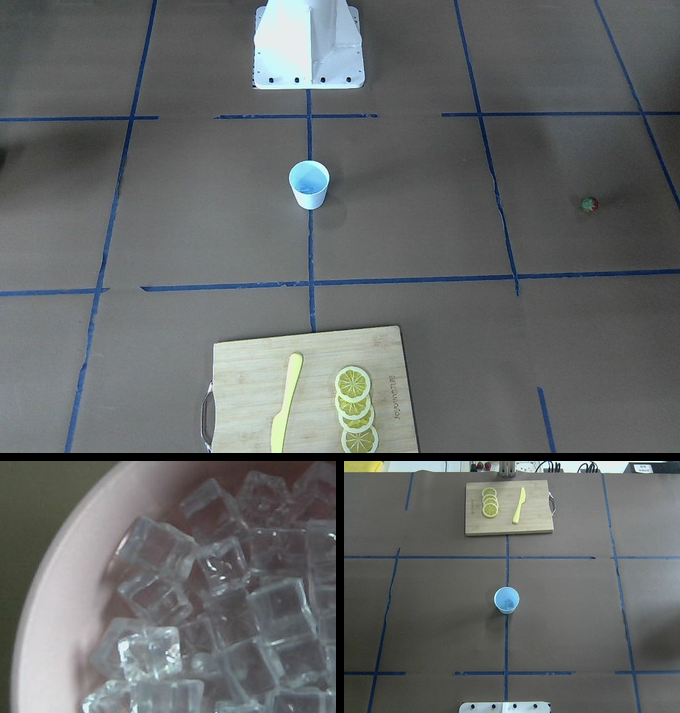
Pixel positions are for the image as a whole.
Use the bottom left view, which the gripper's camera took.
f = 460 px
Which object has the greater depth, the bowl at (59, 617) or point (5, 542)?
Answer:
Point (5, 542) is more distant.
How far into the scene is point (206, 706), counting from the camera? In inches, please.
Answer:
That's 7.5 in.
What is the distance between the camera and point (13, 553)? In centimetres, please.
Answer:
Depth: 25.8 cm.
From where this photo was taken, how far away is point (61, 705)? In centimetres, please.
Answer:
18.5 cm or so.
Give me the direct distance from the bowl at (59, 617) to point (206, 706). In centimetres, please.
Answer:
Looks like 6.9 cm.
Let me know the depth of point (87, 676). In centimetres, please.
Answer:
20.1 cm or so.
